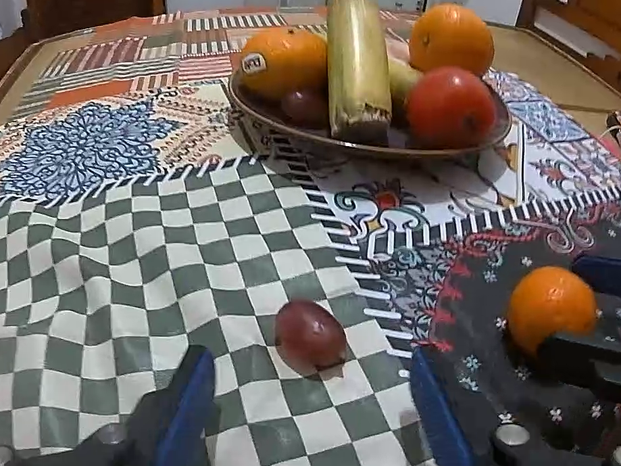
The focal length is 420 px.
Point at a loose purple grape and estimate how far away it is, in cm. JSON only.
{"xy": [311, 334], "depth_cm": 13.7}
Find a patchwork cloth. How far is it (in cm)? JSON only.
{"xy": [78, 245], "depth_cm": 17.4}
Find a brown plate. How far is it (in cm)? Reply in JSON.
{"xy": [493, 136], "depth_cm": 22.8}
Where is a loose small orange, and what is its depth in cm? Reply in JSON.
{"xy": [551, 310], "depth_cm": 13.1}
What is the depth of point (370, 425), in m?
0.127
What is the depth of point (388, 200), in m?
0.214
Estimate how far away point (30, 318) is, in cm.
14.4
